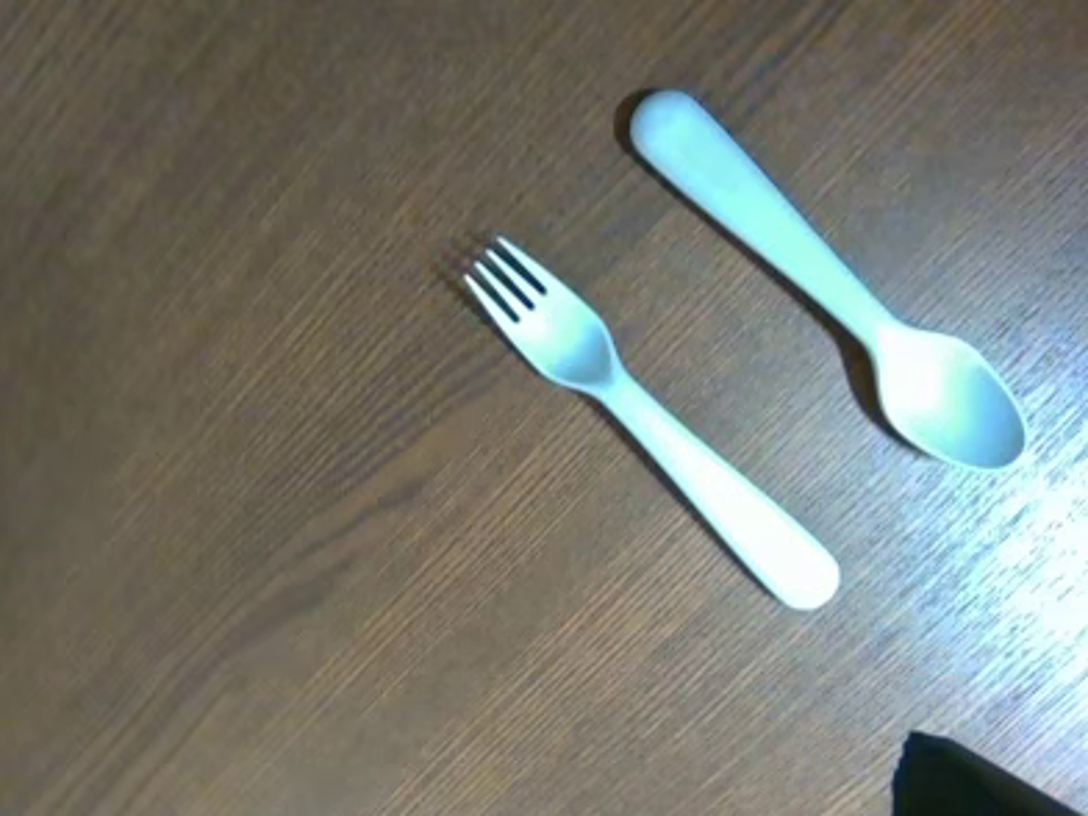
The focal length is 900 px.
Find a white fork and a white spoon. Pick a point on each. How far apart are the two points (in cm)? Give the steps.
White fork: pixel (553, 328), depth ≈ 29.2 cm
White spoon: pixel (950, 406), depth ≈ 28.3 cm
Offset in the image plane ≈ 12.7 cm
Depth offset = 29.2 - 28.3 = 0.9 cm
Straight-line distance = √(offset in the image plane² + depth offset²) = √(12.7² + 0.9²) = 12.7 cm
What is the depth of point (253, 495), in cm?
31.4
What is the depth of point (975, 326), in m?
0.286
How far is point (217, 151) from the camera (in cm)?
29.7
